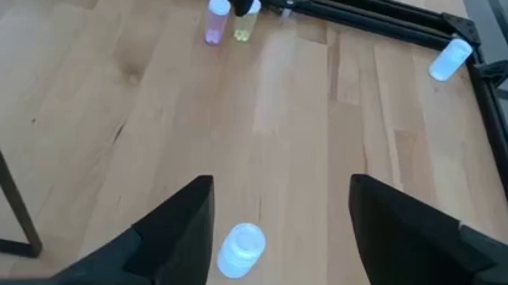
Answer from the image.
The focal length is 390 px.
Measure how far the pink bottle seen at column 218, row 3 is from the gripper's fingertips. ~43.2 cm
